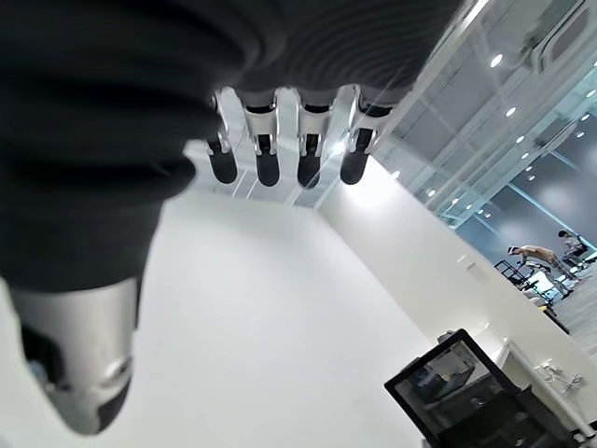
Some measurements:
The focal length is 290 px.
point (282,15) distance from viewpoint: 59 millimetres
point (463,413) camera depth: 1060 millimetres
direct distance point (330,318)–point (463,413): 695 millimetres
